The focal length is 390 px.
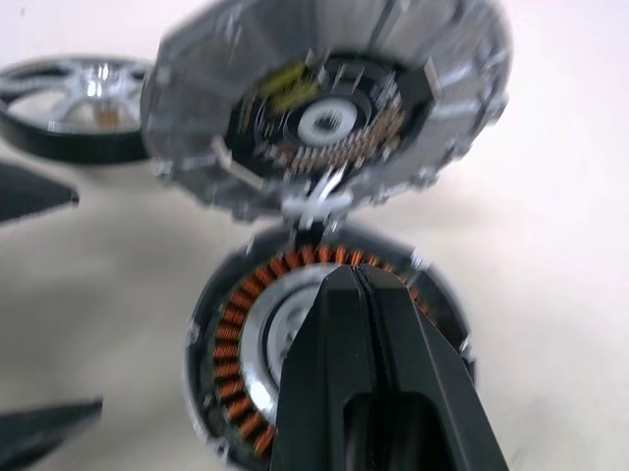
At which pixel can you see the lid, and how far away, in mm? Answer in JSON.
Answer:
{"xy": [324, 108], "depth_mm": 104}

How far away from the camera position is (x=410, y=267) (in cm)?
14.8

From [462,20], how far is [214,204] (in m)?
0.084

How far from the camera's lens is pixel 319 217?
0.141 m

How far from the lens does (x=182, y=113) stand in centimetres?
8.7

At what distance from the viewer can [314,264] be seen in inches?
5.71

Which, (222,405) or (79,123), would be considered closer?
(222,405)

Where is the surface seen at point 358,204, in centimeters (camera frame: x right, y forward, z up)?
(1.7, 14.0, 1.2)

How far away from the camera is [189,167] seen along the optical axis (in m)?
0.105

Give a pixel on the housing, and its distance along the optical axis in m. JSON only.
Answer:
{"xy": [245, 324], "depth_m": 0.132}

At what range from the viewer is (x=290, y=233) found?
0.481 feet

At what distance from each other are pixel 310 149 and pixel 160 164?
0.043 m

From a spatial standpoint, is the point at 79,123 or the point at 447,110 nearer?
the point at 447,110

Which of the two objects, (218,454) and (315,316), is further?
(218,454)

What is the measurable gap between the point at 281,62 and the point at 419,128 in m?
0.049

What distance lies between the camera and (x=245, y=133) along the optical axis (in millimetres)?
104

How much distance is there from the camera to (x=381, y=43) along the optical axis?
8.3cm

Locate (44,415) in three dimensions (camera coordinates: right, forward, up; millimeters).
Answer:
(-63, 90, -42)

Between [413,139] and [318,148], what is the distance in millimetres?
29

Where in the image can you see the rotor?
(84, 102)
